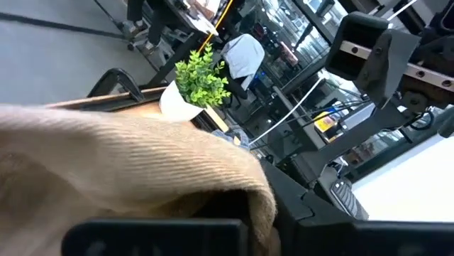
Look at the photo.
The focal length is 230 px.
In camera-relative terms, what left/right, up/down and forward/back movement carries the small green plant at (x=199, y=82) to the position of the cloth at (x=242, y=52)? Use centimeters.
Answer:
23.9 cm to the right, then 95.6 cm up, then 267.5 cm forward.
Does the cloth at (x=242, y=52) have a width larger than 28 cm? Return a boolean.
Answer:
True
